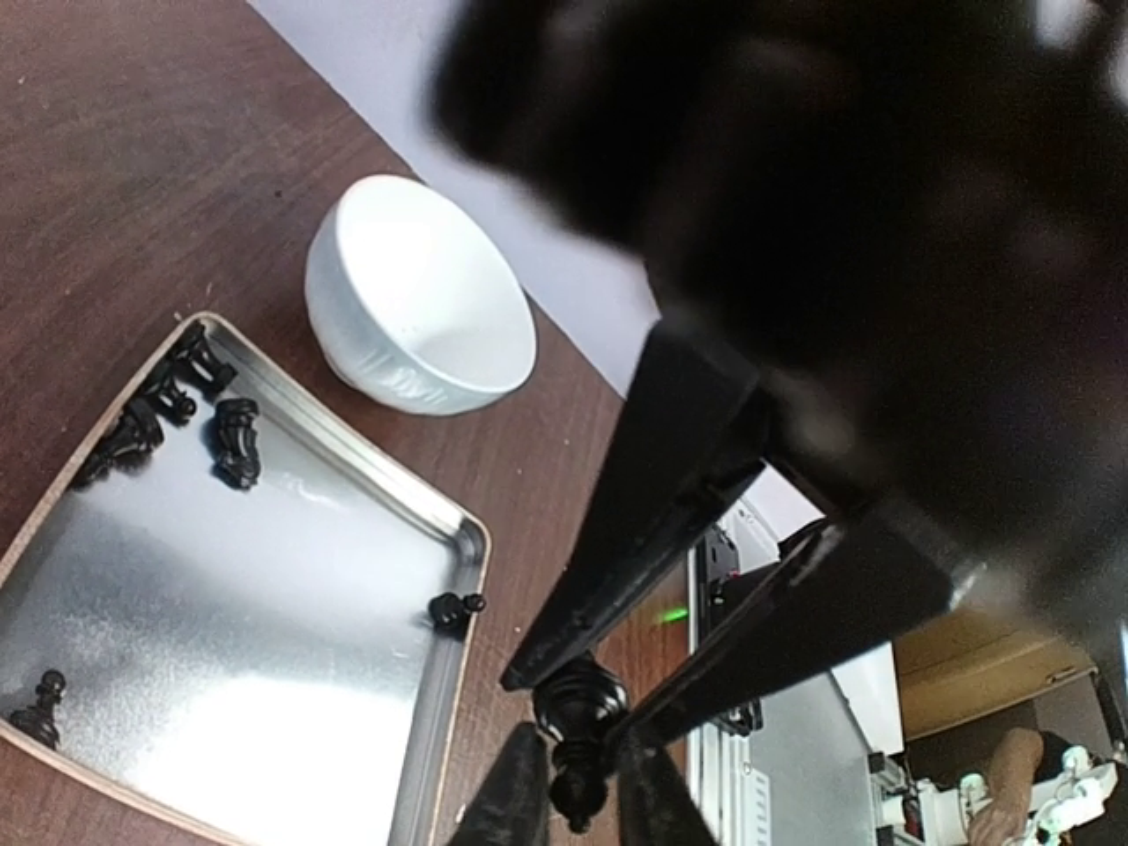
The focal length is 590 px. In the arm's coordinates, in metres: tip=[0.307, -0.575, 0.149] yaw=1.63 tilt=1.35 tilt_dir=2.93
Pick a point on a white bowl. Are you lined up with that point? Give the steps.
White bowl: pixel (420, 318)
Where the gripper would land, going straight down: (579, 749)
Gap right in the picture ≈ -0.008 m
Gap up in the picture ≈ 0.232 m
Picture right, in the arm's axes = (cos(yaw), sin(yaw)) = (cos(1.63), sin(1.63)) = (-0.059, 0.998)
Picture up, in the arm's axes = (-sin(yaw), cos(yaw)) = (-0.998, -0.059)
Move = gap right * picture right + gap up * picture up = -0.008 * (-0.059, 0.998) + 0.232 * (-0.998, -0.059) = (-0.231, -0.022) m
Goal = tip + move = (0.307, -0.575) + (-0.231, -0.022) = (0.076, -0.597) m
Length of the move = sqrt((-0.231)^2 + (-0.022)^2) = 0.232 m
Lined up (within 0.02 m)? 0.232 >= 0.02, so no
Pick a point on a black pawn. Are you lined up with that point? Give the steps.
Black pawn: pixel (452, 608)
Where the gripper would land, going straight down: (579, 749)
Gap right in the picture ≈ 0.055 m (measured in the arm's xy plane; from this camera angle, the point appears left of the landing spot)
Gap up in the picture ≈ 0.094 m
Picture right, in the arm's axes = (cos(yaw), sin(yaw)) = (cos(1.63), sin(1.63)) = (-0.059, 0.998)
Picture up, in the arm's axes = (-sin(yaw), cos(yaw)) = (-0.998, -0.059)
Move = gap right * picture right + gap up * picture up = 0.055 * (-0.059, 0.998) + 0.094 * (-0.998, -0.059) = (-0.097, 0.049) m
Goal = tip + move = (0.307, -0.575) + (-0.097, 0.049) = (0.210, -0.526) m
Length of the move = sqrt((-0.097)^2 + 0.049^2) = 0.109 m
Lined up (within 0.02 m)? 0.109 >= 0.02, so no
